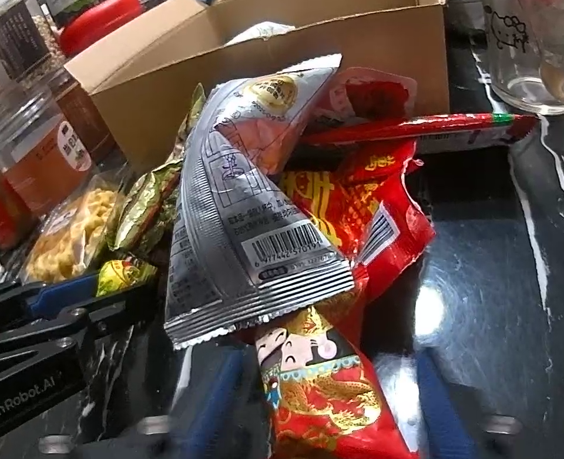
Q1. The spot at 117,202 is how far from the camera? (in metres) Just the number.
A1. 0.231

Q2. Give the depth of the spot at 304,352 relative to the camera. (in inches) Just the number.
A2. 3.8

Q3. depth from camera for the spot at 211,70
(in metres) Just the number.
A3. 0.187

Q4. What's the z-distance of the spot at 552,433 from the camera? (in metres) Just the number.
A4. 0.081

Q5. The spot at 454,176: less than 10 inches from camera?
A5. Yes

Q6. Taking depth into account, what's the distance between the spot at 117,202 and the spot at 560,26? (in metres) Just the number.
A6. 0.303

